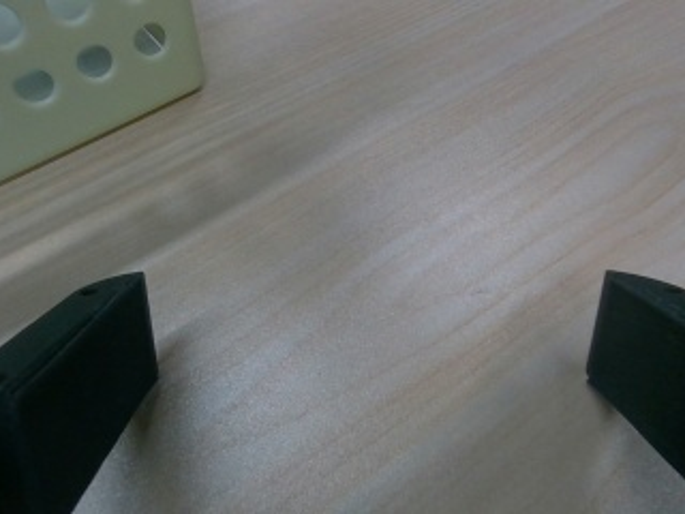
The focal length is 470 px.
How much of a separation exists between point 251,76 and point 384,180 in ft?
0.19

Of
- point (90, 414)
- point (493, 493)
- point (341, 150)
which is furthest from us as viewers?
point (341, 150)

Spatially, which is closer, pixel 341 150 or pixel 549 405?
pixel 549 405

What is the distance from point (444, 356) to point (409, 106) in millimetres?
79

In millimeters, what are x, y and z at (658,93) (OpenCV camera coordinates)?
(99, -51, 146)

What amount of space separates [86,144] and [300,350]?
87 millimetres

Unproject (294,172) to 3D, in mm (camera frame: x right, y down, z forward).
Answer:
(-13, -23, 126)

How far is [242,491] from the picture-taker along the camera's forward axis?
3.36 inches

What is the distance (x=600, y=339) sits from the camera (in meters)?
0.08

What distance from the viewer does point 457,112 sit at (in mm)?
140

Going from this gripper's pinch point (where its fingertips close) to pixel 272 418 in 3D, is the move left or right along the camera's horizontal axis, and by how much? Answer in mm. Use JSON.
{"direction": "left", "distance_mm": 21}

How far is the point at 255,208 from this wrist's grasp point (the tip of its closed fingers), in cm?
3.6

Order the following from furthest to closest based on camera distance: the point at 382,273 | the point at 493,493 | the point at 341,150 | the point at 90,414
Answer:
the point at 341,150, the point at 382,273, the point at 493,493, the point at 90,414

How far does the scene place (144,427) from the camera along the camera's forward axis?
9.1cm

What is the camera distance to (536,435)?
0.302ft

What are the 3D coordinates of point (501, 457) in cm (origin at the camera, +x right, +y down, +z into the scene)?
(3.1, 3.9, 9.0)

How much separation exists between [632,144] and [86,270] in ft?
0.49

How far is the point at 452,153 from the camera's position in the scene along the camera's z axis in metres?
0.13

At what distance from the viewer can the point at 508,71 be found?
150 millimetres

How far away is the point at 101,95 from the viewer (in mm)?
120

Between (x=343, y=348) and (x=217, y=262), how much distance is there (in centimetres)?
3.7

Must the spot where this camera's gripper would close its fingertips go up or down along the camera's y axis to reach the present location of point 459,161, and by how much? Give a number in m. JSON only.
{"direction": "up", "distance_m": 0.034}

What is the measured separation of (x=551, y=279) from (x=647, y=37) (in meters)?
0.11

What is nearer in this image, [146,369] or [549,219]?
[146,369]

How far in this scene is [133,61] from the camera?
11.9 centimetres

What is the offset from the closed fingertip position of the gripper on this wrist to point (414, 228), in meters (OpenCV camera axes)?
(0.011, -0.015, 0.004)

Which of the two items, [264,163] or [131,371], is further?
[264,163]
